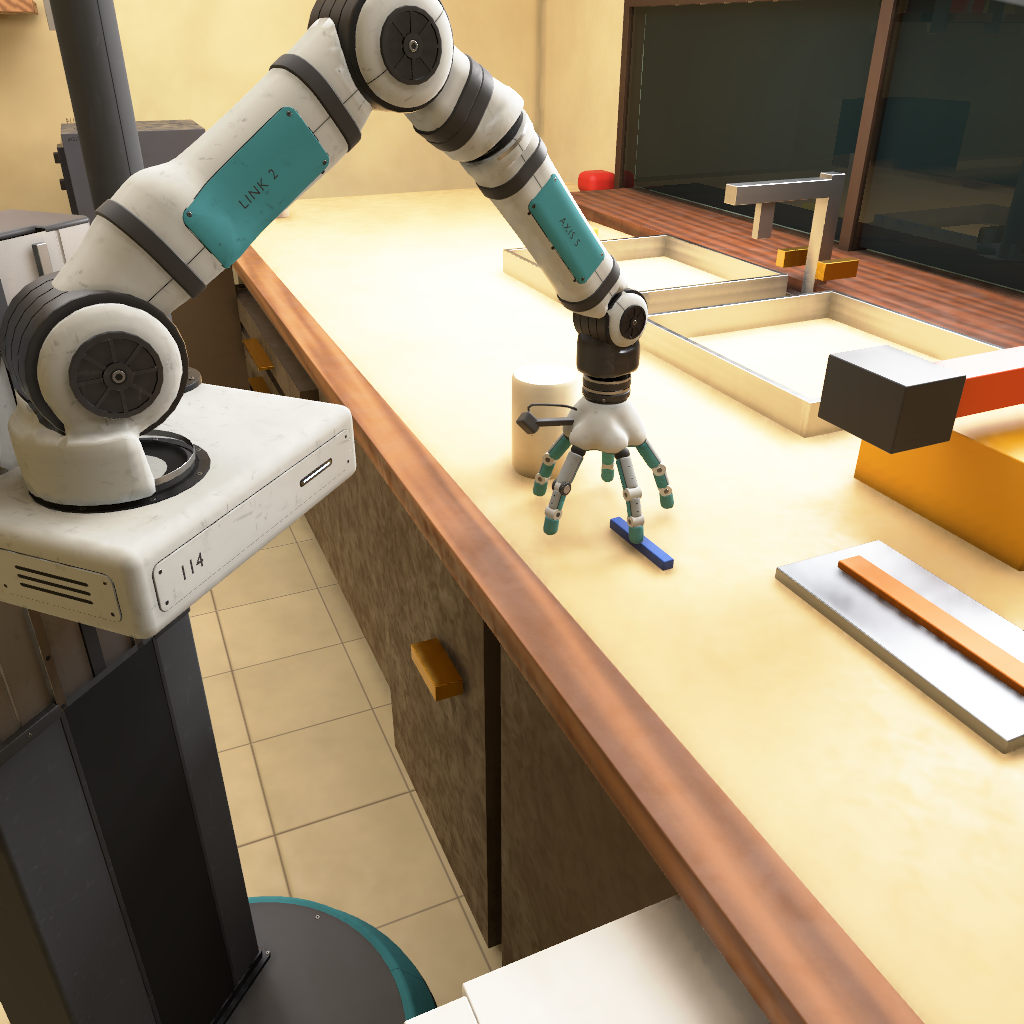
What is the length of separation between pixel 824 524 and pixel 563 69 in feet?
10.655

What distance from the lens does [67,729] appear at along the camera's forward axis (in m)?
0.879

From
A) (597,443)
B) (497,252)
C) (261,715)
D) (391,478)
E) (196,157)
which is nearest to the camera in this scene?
(196,157)

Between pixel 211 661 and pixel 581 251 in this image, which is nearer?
pixel 581 251

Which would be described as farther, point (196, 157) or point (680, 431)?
point (680, 431)

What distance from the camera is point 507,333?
1.889 meters

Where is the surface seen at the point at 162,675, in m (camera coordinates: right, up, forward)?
(-0.399, -0.187, 1.001)

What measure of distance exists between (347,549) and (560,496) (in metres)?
1.384

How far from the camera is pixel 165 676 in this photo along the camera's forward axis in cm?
100.9

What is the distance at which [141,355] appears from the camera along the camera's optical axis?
66.6 cm

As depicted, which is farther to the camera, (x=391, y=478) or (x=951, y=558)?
(x=391, y=478)

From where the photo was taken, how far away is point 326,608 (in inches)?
102.27

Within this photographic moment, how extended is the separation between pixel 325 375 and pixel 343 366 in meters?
0.055

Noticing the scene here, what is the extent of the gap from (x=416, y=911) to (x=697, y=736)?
111.9 cm

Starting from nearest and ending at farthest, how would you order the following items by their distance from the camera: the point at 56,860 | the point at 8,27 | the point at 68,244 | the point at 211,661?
the point at 68,244 → the point at 56,860 → the point at 211,661 → the point at 8,27

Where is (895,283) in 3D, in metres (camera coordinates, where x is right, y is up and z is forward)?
(0.926, 0.552, 2.116)

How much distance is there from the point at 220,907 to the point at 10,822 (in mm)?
451

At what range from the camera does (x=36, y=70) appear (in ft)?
10.546

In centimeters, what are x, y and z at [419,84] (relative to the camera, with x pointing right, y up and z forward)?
(-7.7, 35.6, 73.0)

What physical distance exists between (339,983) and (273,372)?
181.6 cm

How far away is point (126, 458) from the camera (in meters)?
0.677

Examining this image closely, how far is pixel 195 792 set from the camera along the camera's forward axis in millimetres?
1103

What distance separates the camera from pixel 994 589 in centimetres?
102.5
